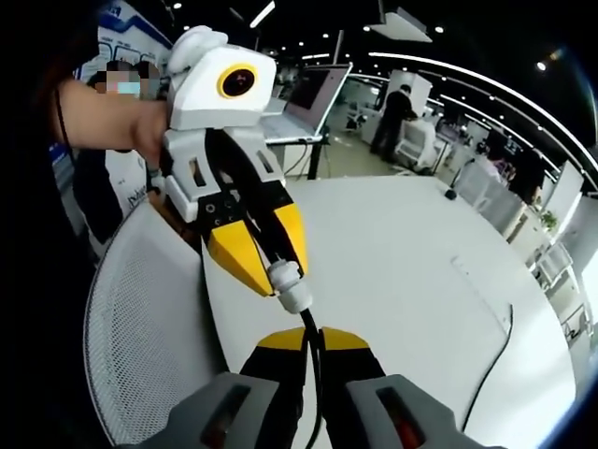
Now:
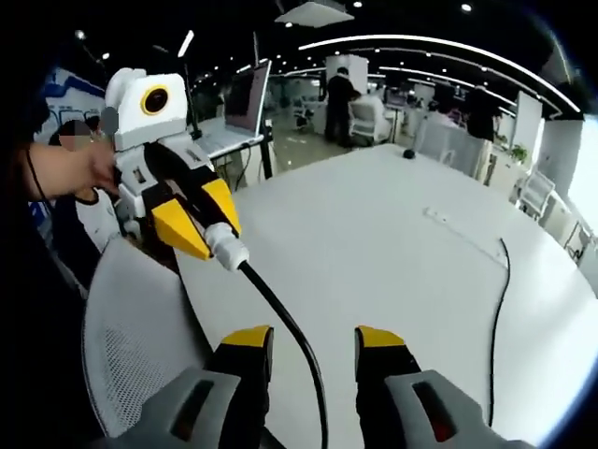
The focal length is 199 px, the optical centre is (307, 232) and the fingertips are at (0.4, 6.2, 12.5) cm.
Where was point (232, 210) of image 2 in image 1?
[301, 247]
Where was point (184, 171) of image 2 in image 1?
[253, 182]
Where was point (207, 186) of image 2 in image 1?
[280, 211]
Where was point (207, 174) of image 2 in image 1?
[280, 192]
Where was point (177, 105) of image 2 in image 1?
[261, 95]
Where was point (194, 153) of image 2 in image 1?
[267, 160]
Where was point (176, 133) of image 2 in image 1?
[248, 125]
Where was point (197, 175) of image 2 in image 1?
[269, 192]
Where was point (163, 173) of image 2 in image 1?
[225, 173]
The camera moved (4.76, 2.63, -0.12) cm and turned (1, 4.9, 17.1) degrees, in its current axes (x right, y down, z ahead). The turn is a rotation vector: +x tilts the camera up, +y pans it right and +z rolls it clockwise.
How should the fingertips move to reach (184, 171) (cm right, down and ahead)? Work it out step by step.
Same point in image 1: (253, 182)
Lens distortion: too large to triangulate
Depth ≈ 13.2 cm
Right of the camera ≈ -9.9 cm
Down from the camera ≈ -4.9 cm
From the fingertips = (right, down, depth) - fingertips = (-9.9, -4.9, 13.2) - (0.4, 6.2, 12.5) = (-10.3, -11.1, 0.7) cm
If I closed now, would that point be between the fingertips? no
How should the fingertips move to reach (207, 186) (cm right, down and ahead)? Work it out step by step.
Same point in image 1: (280, 211)
Lens distortion: too large to triangulate
Depth ≈ 13.3 cm
Right of the camera ≈ -7.5 cm
Down from the camera ≈ -3.4 cm
From the fingertips = (right, down, depth) - fingertips = (-7.5, -3.4, 13.3) - (0.4, 6.2, 12.5) = (-7.9, -9.6, 0.8) cm
If I closed now, would that point be between the fingertips? no
